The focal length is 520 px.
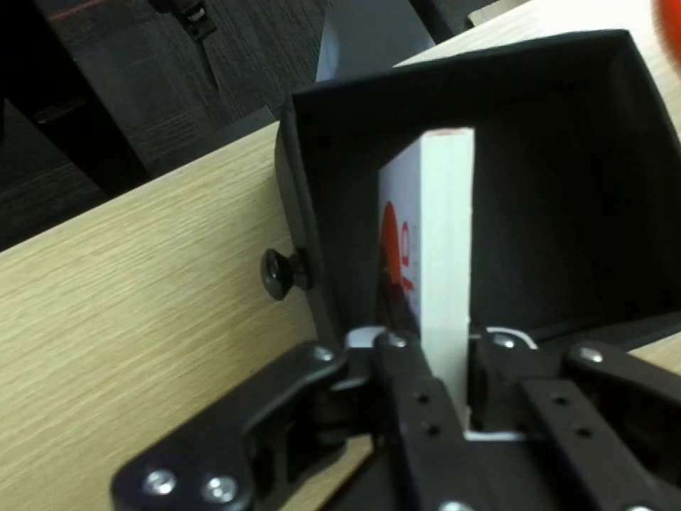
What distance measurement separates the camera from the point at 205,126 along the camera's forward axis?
105.8 cm

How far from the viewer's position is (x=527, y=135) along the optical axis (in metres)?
0.289

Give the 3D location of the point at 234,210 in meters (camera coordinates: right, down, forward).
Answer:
(-0.054, -0.023, 0.263)

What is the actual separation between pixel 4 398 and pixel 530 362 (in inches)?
9.08

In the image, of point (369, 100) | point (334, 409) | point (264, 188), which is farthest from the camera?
point (264, 188)

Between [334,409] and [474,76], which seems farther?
[474,76]

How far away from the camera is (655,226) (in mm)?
251

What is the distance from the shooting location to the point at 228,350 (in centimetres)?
25.1

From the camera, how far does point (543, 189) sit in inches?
11.22

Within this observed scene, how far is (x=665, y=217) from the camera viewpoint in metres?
0.245

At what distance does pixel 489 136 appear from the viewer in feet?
0.943

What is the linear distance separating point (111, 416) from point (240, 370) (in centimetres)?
6.2

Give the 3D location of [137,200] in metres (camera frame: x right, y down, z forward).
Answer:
(-0.101, -0.027, 0.257)

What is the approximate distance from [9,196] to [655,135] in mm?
1079

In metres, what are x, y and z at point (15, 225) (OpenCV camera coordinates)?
(-0.617, -0.057, 0.979)

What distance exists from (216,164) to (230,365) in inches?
3.99

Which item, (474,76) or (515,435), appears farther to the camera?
(474,76)

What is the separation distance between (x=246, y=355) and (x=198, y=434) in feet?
0.528

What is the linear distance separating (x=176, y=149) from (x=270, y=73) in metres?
0.256

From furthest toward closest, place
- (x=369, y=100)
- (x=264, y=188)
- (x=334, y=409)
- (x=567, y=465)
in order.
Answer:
(x=264, y=188) > (x=369, y=100) > (x=334, y=409) > (x=567, y=465)

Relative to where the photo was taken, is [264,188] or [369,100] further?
[264,188]

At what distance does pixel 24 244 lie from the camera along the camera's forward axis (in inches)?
9.74

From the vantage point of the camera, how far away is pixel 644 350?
0.280 metres
